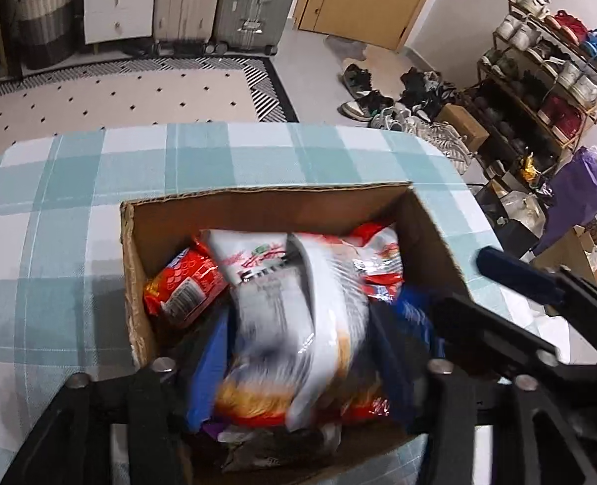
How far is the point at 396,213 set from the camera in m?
0.237

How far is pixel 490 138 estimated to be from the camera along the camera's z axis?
1271mm

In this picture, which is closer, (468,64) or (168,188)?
(168,188)

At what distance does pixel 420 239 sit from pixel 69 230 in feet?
1.041

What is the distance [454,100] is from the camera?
56.41 inches

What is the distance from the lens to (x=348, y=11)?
1.635 meters

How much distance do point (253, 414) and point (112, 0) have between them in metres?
1.531

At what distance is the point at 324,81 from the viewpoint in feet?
4.406

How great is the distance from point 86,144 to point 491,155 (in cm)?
163.5

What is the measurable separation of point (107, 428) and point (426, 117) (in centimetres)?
159.3

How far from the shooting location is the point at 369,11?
165.5cm

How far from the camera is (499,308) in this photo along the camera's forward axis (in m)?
0.330

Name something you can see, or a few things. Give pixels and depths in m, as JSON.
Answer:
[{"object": "white crinkly snack bag", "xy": [295, 313], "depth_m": 0.110}, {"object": "brown cardboard box", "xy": [134, 293], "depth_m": 0.137}]

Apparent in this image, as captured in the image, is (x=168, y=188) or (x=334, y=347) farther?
(x=168, y=188)

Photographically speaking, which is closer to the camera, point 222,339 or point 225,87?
point 222,339

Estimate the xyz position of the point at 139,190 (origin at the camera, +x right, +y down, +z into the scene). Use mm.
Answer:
(-164, -52, 281)

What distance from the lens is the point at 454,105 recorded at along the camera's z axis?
1.422 metres

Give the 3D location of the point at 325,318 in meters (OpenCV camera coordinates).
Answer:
(0.010, 0.028, 0.109)
